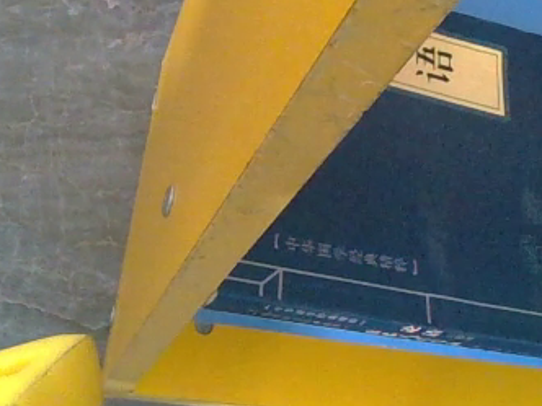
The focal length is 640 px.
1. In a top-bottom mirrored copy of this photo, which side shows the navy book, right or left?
right
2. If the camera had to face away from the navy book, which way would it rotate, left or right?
left
